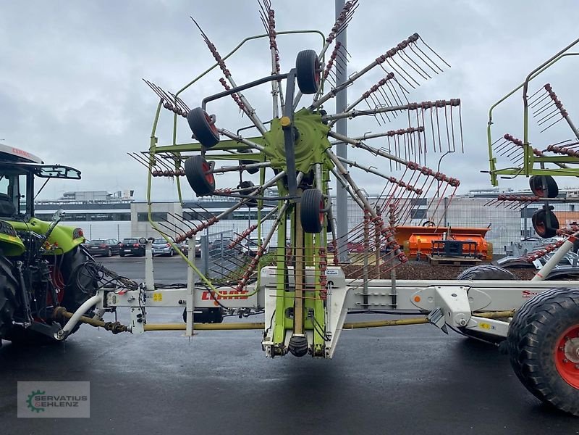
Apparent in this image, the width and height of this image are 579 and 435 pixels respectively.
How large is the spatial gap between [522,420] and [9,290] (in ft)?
16.7

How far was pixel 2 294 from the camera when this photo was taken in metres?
5.51

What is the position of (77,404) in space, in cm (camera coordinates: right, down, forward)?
(-201, 177, 509)

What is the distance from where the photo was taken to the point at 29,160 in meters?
7.05

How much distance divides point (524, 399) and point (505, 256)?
13312 mm

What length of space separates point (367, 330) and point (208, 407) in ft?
12.1

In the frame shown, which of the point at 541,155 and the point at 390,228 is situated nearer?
the point at 390,228

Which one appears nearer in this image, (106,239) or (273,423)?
(273,423)

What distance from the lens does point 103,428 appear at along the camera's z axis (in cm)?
453

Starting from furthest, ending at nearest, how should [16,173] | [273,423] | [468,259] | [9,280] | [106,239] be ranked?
[106,239]
[468,259]
[16,173]
[9,280]
[273,423]

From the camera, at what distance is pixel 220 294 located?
18.6 feet

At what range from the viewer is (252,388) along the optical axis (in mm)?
5457

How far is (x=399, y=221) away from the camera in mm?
5223

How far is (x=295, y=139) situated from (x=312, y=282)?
1.40 meters

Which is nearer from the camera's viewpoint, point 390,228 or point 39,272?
point 390,228

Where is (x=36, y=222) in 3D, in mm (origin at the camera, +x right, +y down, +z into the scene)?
(-3310, 62, 7039)

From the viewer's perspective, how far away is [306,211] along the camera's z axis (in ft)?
14.6

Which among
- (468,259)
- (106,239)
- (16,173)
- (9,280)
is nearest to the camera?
(9,280)

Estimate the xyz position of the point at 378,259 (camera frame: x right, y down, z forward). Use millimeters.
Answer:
(883, 411, 5316)

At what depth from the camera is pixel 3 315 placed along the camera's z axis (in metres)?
5.56

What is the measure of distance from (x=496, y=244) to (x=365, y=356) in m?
14.5

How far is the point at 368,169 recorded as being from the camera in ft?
17.9

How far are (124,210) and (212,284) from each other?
31.2m
